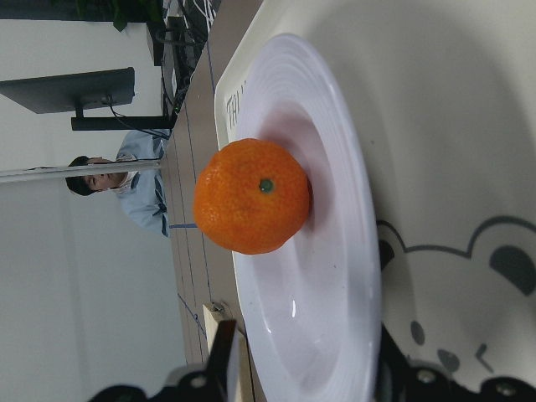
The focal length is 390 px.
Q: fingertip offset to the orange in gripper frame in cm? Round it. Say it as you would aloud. Left two centimetres, then up six centimetres, then forward six centimetres.
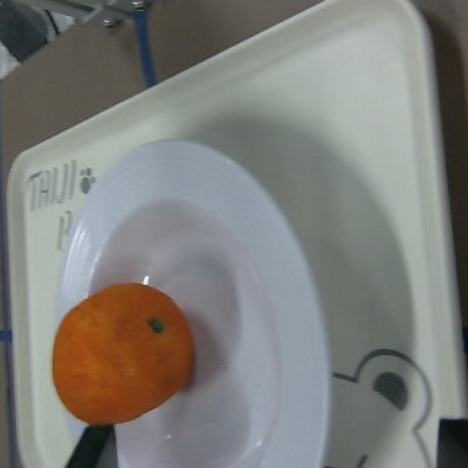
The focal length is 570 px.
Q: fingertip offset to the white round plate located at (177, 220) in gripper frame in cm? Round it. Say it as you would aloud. Left four centimetres, then up five centimetres, then forward fourteen centimetres.
